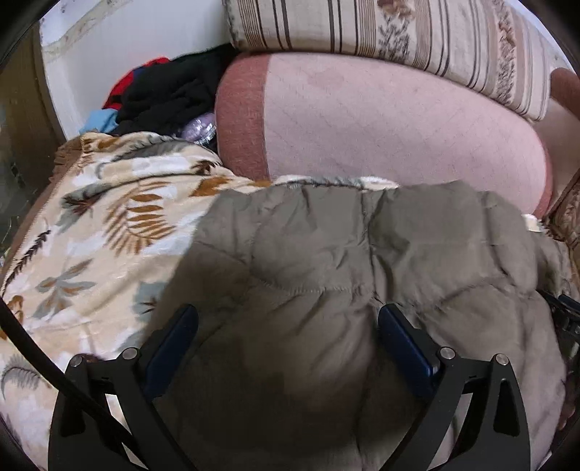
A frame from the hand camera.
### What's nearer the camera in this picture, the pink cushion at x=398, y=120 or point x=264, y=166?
The pink cushion at x=398, y=120.

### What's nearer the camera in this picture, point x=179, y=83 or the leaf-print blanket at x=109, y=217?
The leaf-print blanket at x=109, y=217.

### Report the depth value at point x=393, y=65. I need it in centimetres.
24.0 cm.

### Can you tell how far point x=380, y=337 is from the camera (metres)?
0.107 m.

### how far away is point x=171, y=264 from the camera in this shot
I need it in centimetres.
22.2 cm.

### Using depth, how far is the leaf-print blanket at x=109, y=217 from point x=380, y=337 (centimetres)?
36.5 cm.

